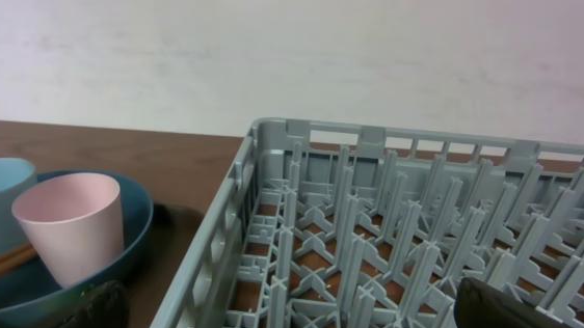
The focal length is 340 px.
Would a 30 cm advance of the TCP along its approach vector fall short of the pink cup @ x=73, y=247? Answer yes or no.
No

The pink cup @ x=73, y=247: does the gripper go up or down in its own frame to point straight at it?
Down

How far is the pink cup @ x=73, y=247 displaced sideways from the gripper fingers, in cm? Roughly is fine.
Left: 16 cm

